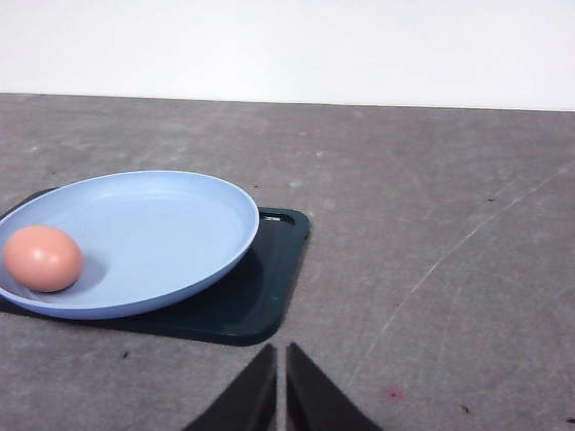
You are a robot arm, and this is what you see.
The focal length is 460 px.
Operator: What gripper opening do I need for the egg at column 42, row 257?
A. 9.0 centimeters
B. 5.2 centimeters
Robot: B
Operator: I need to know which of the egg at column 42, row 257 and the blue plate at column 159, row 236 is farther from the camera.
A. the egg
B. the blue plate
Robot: B
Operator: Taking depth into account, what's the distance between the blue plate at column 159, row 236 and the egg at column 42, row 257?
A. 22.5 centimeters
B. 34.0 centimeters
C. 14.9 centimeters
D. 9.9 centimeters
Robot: D
